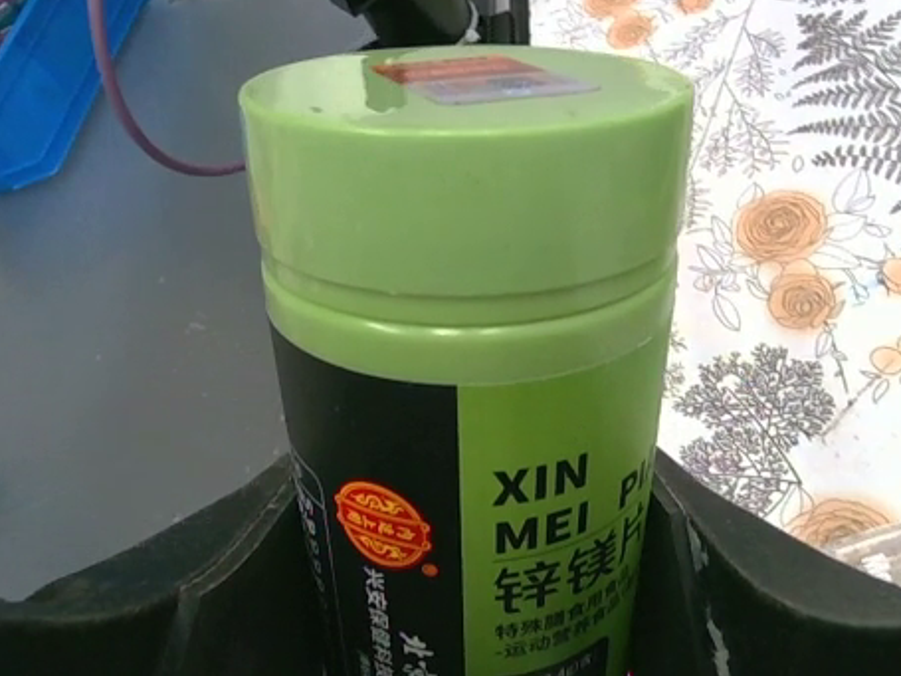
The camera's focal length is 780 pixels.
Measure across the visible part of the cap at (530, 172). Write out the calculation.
True size: about 4.3 cm
Opposite edges: (250, 172), (684, 172)
Size in pixels = 684 - 250 = 434 px
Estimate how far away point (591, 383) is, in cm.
8.0
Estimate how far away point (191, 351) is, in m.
0.47
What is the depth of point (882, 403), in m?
0.29
